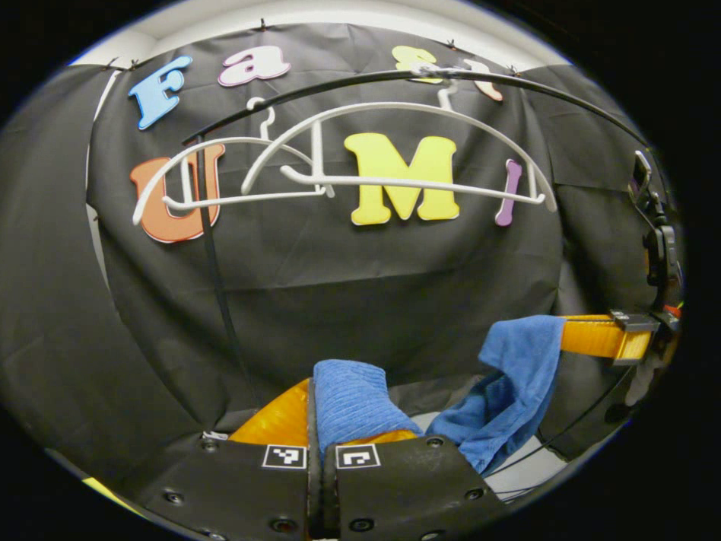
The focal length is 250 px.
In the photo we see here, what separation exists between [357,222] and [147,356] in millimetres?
886

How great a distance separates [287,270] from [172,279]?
1.142 feet

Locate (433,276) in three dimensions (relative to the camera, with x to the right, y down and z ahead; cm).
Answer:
(23.2, 2.1, 74.8)

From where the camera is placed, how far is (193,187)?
487 mm

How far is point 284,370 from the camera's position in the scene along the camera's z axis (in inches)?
28.83

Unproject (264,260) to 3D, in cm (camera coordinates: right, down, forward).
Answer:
(-25.6, -3.1, 61.3)

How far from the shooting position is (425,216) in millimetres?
680

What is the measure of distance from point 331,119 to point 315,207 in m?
0.29

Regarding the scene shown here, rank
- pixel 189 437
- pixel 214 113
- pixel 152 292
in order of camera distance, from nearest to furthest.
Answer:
pixel 214 113 → pixel 152 292 → pixel 189 437

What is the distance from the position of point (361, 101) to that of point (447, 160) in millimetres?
321

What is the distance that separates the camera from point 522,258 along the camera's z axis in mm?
802

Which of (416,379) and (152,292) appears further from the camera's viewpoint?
(416,379)

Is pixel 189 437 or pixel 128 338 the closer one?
pixel 128 338

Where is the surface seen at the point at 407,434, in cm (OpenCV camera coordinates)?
(2.2, 7.4, 7.6)

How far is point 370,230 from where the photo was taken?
66.8 centimetres

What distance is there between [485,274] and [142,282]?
112.8cm

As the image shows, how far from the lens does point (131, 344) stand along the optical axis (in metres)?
0.49

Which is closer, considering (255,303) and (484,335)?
(255,303)

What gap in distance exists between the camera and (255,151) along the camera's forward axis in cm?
51.7

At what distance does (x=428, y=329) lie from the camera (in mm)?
822

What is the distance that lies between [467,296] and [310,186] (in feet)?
2.15

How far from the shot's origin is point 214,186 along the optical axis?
50.7cm

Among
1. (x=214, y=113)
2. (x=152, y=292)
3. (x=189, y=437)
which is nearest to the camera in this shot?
(x=214, y=113)
